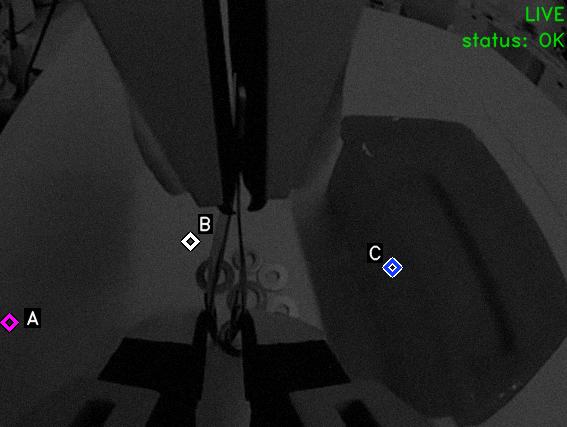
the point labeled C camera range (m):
0.135
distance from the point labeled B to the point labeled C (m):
0.103
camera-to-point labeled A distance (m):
0.100
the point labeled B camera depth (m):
0.158
